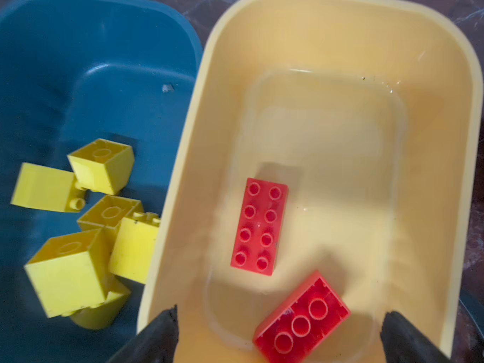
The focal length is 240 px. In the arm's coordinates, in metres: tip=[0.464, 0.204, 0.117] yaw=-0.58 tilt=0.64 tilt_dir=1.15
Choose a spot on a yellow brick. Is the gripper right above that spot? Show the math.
Yellow brick: pixel (72, 280)
Going straight down, the gripper lands at: (288, 274)
Offset right in the image ≈ -0.134 m
Offset up in the image ≈ 0.004 m
Image right, in the arm's axes = (cos(yaw), sin(yaw)) = (cos(-0.58), sin(-0.58)) = (0.836, -0.548)
Image up, in the arm's axes = (-sin(yaw), cos(yaw)) = (0.548, 0.836)
Move = offset right × image right + offset up × image up = -0.134 × (0.836, -0.548) + 0.004 × (0.548, 0.836) = (-0.110, 0.077) m
Goal = tip + move = (0.464, 0.204) + (-0.110, 0.077) = (0.354, 0.281) m
Distance to move = √((-0.110)² + 0.077²) = 0.134 m
Lined up (within 0.02 m)? 0.134 ≥ 0.02, so no
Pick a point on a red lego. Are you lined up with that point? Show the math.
Red lego: pixel (298, 326)
Going straight down, the gripper lands at: (288, 274)
Offset right in the image ≈ 0.009 m
Offset up in the image ≈ -0.028 m
Image right, in the arm's axes = (cos(yaw), sin(yaw)) = (cos(-0.58), sin(-0.58)) = (0.836, -0.548)
Image up, in the arm's axes = (-sin(yaw), cos(yaw)) = (0.548, 0.836)
Move = offset right × image right + offset up × image up = 0.009 × (0.836, -0.548) + (-0.028) × (0.548, 0.836) = (-0.008, -0.028) m
Goal = tip + move = (0.464, 0.204) + (-0.008, -0.028) = (0.456, 0.176) m
Distance to move = √((-0.008)² + (-0.028)²) = 0.029 m
Lined up (within 0.02 m)? 0.029 ≥ 0.02, so no
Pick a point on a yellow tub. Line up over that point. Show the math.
Yellow tub: pixel (338, 90)
Going straight down, the gripper lands at: (288, 274)
Offset right in the image ≈ 0.044 m
Offset up in the image ≈ 0.141 m
Image right, in the arm's axes = (cos(yaw), sin(yaw)) = (cos(-0.58), sin(-0.58)) = (0.836, -0.548)
Image up, in the arm's axes = (-sin(yaw), cos(yaw)) = (0.548, 0.836)
Move = offset right × image right + offset up × image up = 0.044 × (0.836, -0.548) + 0.141 × (0.548, 0.836) = (0.114, 0.094) m
Goal = tip + move = (0.464, 0.204) + (0.114, 0.094) = (0.578, 0.298) m
Distance to move = √(0.114² + 0.094²) = 0.148 m
Lined up already (within 0.02 m)? 0.148 ≥ 0.02, so no
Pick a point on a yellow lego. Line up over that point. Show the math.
Yellow lego: pixel (49, 189)
Going straight down, the gripper lands at: (288, 274)
Offset right in the image ≈ -0.188 m
Offset up in the image ≈ 0.063 m
Image right, in the arm's axes = (cos(yaw), sin(yaw)) = (cos(-0.58), sin(-0.58)) = (0.836, -0.548)
Image up, in the arm's axes = (-sin(yaw), cos(yaw)) = (0.548, 0.836)
Move = offset right × image right + offset up × image up = -0.188 × (0.836, -0.548) + 0.063 × (0.548, 0.836) = (-0.123, 0.156) m
Goal = tip + move = (0.464, 0.204) + (-0.123, 0.156) = (0.341, 0.360) m
Distance to move = √((-0.123)² + 0.156²) = 0.199 m
Lined up already (within 0.02 m)? 0.199 ≥ 0.02, so no
